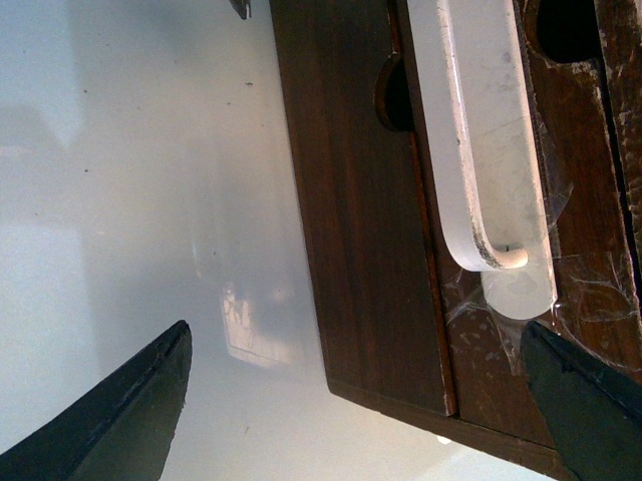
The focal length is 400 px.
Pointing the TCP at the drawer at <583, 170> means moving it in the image up.
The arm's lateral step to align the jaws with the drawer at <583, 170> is 8 centimetres to the right.
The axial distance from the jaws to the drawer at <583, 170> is 5 centimetres.
